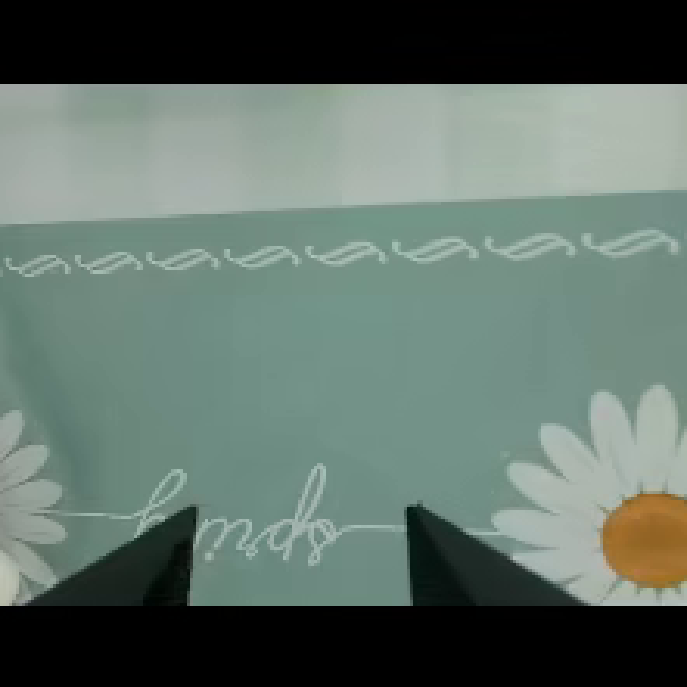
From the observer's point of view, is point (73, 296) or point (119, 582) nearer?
point (119, 582)

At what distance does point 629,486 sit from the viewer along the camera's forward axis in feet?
0.915

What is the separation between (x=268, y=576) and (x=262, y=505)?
33 millimetres

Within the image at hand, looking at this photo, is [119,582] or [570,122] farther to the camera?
[570,122]

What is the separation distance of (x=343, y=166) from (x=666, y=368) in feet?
0.479

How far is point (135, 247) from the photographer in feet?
1.019

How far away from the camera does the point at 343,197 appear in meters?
0.293

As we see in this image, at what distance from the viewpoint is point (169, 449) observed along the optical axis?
1.030 ft

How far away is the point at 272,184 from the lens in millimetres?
298

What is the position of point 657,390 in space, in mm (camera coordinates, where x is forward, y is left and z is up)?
(275, -117, -18)

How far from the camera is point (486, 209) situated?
283 mm

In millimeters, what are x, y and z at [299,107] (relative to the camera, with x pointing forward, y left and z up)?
(295, 18, 96)

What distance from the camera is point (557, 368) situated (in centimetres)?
28.1

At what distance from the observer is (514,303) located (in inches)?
11.11

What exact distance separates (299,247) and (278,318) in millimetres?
31

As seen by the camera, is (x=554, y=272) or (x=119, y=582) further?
(x=554, y=272)

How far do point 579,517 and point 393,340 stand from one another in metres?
0.101

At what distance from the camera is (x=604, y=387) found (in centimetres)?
27.8

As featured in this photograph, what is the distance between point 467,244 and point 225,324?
106 millimetres

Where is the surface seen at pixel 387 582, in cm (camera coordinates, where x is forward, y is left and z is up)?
(29.9, -1.9, -10.2)

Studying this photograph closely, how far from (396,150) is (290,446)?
12.8cm
